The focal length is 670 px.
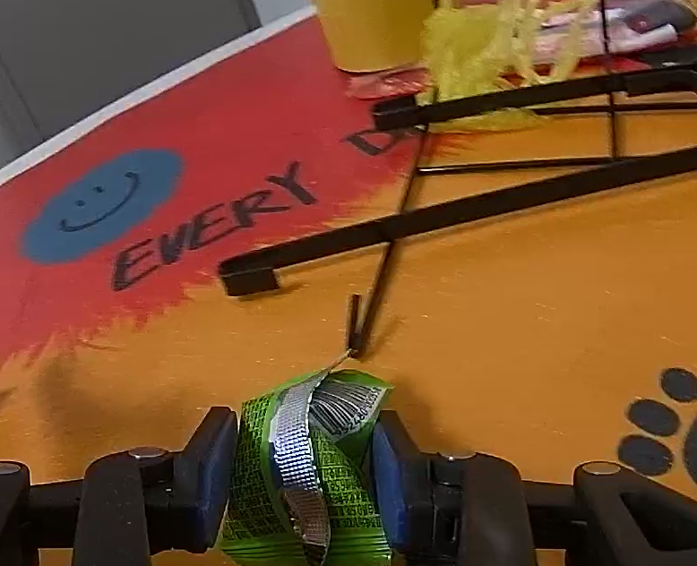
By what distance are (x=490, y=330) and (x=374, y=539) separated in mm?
87

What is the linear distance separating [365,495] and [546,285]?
0.10 meters

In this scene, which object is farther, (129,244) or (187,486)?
(129,244)

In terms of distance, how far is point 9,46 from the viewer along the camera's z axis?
5.001ft

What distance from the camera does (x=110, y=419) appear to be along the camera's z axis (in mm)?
206

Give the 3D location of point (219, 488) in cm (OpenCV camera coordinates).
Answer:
(-2.1, 3.5, 10.9)

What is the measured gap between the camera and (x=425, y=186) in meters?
0.25

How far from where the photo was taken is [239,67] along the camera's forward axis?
15.91 inches

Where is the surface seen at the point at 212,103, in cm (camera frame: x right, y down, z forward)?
(-7.8, -10.4, 37.4)

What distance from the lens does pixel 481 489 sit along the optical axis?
8.9cm

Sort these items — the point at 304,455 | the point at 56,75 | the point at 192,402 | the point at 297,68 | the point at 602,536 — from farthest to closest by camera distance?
1. the point at 56,75
2. the point at 297,68
3. the point at 192,402
4. the point at 304,455
5. the point at 602,536

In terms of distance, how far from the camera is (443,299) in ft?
0.68

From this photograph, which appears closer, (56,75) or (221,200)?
(221,200)

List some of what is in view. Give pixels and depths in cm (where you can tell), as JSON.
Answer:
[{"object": "yellow tape roll", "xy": [383, 5], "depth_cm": 31.3}, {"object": "green wrapper", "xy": [312, 471], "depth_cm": 12.1}, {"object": "black wire rack", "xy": [649, 169]}]

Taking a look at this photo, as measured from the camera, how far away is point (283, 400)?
13.2 cm

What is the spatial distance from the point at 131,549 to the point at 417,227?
0.17 m

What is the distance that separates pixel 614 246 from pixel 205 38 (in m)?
1.80

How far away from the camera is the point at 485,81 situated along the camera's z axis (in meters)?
0.27
